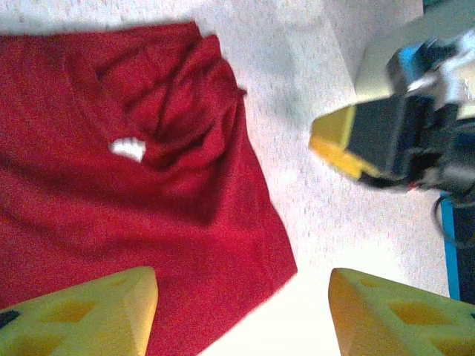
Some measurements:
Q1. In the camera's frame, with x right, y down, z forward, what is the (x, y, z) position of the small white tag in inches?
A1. -3.4, -0.9, 9.0

